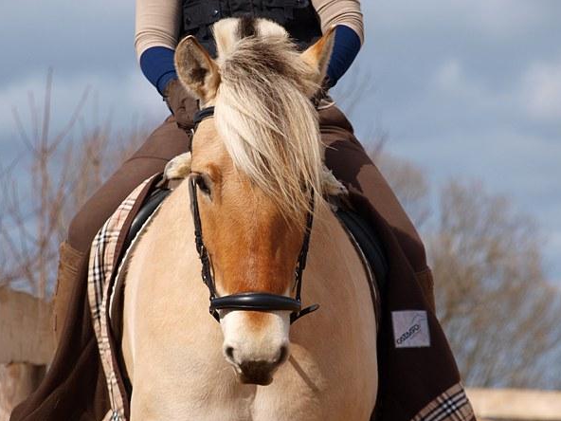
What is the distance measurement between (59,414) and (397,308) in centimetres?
149

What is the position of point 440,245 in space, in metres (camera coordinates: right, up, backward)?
(4.80, -1.04, -69.56)

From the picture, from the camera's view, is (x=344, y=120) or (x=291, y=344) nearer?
(x=291, y=344)

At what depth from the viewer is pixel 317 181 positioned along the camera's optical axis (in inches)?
301

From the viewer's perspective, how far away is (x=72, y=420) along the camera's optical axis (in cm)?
971

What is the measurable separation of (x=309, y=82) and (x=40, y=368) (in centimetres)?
888

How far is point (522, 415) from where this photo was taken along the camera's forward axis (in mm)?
25000

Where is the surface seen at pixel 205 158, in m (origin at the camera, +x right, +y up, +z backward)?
(-0.25, 0.17, -7.68)

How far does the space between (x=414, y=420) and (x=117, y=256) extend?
1.36 m

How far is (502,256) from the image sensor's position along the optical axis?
2817 inches

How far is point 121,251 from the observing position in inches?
369

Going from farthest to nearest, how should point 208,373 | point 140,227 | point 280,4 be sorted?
point 280,4, point 140,227, point 208,373

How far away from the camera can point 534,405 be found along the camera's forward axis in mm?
25016

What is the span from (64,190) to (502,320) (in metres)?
43.1

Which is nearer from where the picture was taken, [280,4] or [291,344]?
[291,344]

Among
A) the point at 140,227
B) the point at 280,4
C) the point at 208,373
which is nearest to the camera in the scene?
the point at 208,373

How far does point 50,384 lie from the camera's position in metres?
9.72

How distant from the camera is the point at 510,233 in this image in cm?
7237

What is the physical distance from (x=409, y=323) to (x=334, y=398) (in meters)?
1.27

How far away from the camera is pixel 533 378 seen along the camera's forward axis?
66.7m

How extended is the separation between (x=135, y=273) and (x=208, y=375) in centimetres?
130

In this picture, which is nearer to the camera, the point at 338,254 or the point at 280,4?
the point at 338,254

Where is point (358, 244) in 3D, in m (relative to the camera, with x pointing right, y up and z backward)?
(0.32, -0.14, -9.48)
